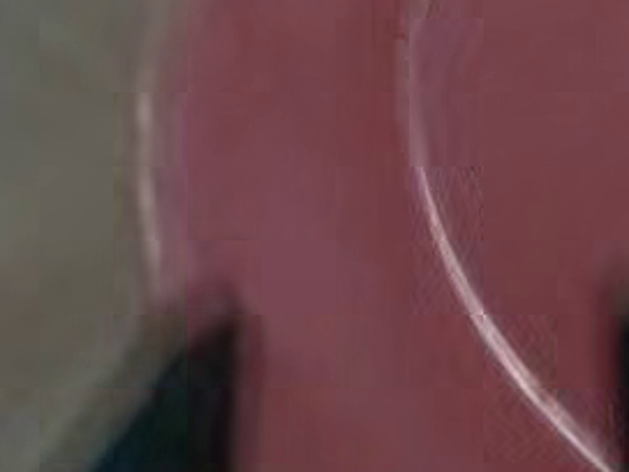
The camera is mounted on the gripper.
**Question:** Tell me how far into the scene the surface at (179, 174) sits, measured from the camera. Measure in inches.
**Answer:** 4.6

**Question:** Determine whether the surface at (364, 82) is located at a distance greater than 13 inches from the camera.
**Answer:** no

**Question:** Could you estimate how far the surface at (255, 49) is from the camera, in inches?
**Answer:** 5.0

